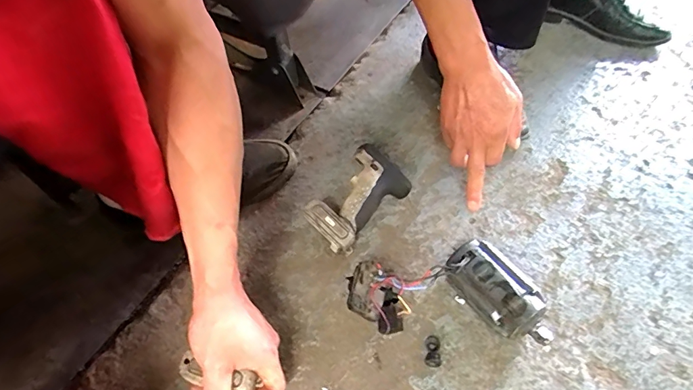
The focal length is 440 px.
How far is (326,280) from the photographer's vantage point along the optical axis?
1.907ft

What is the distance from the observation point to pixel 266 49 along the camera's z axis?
2.465 ft

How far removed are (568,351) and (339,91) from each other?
0.560 meters

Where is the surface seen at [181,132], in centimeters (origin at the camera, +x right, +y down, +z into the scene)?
(-14.9, -5.6, 40.5)

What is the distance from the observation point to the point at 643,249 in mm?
574

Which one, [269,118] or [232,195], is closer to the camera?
[232,195]

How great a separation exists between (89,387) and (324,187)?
15.25 inches

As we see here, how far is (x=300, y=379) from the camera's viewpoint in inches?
19.94

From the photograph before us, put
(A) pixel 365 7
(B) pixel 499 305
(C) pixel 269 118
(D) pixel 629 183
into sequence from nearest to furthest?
(B) pixel 499 305 < (D) pixel 629 183 < (C) pixel 269 118 < (A) pixel 365 7

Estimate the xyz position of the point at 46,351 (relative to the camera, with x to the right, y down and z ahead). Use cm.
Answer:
(-37.8, 19.8, 56.5)

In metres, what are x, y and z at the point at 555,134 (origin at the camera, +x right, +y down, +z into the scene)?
(0.342, -0.099, 0.715)

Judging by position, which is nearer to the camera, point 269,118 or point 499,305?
point 499,305

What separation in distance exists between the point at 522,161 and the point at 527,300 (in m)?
0.276

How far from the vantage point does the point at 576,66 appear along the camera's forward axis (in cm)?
80.5

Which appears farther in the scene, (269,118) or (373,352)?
(269,118)

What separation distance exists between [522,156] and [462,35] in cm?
26.5

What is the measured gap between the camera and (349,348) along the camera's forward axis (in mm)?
523

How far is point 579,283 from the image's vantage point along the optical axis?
55.0 centimetres

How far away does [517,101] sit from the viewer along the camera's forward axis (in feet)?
1.709

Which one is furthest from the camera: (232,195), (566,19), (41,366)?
(566,19)

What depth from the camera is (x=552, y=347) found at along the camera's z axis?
0.505 meters

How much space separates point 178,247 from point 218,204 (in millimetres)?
243

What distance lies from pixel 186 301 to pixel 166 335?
0.155ft
